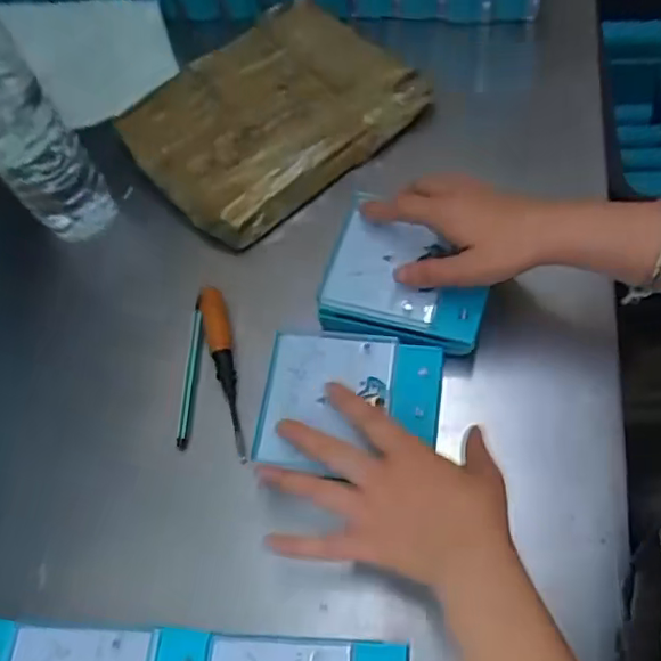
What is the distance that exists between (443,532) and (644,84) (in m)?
0.867

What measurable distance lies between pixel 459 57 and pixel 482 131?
122mm

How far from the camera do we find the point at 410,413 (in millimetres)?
428

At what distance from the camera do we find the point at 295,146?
0.552 meters

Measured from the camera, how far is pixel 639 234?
15.44 inches

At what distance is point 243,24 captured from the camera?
2.268ft

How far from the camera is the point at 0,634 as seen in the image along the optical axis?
0.388 m

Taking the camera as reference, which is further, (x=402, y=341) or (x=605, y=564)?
(x=402, y=341)

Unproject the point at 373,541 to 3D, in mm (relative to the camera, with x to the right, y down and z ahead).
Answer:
(24, 117, 353)

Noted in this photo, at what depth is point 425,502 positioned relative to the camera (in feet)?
1.154

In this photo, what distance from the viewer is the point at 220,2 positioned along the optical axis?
2.217 feet

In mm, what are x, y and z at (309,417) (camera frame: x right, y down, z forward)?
(-12, 58, 431)

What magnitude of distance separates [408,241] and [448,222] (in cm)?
5.6

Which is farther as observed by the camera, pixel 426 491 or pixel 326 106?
pixel 326 106

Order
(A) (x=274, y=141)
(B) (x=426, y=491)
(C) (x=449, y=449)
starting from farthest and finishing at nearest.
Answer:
(A) (x=274, y=141)
(C) (x=449, y=449)
(B) (x=426, y=491)

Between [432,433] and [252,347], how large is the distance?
5.97 inches

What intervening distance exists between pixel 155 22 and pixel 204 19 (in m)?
0.052

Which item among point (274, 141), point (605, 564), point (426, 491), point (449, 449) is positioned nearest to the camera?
point (426, 491)

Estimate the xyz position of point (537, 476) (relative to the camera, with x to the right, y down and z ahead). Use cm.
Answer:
(14.0, 9.9, 42.7)

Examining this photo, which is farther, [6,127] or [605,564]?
[6,127]

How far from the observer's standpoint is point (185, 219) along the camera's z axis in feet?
1.853

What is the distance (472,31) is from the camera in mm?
657

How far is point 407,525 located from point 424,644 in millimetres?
92
